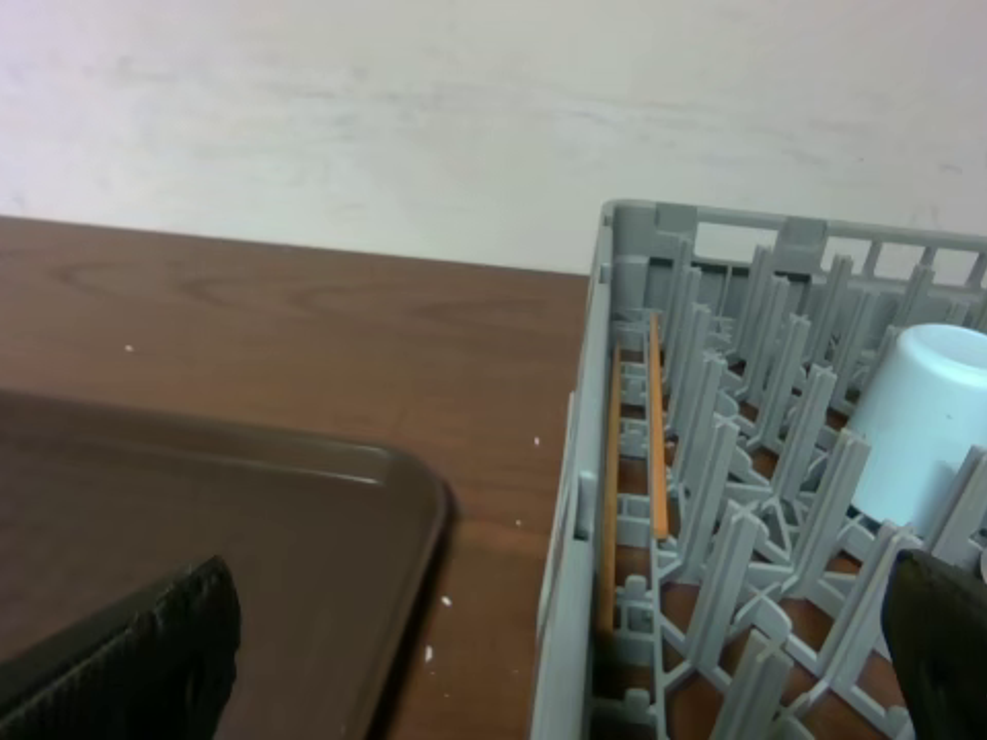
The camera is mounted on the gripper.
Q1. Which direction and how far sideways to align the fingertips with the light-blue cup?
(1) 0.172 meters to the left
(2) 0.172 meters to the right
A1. (2)

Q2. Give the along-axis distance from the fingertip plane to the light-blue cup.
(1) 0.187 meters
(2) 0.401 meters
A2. (1)

